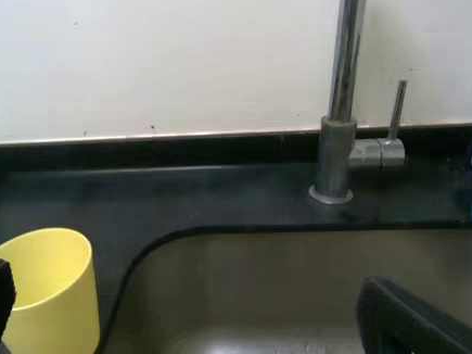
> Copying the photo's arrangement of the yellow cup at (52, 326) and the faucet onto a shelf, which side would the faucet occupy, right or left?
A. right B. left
A. right
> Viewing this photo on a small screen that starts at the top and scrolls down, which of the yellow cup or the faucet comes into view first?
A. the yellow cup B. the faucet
B. the faucet
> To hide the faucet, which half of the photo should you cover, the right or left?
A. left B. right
B. right
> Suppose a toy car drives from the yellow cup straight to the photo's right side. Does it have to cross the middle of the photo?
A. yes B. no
A. yes
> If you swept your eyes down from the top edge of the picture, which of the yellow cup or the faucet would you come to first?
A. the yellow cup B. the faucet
B. the faucet
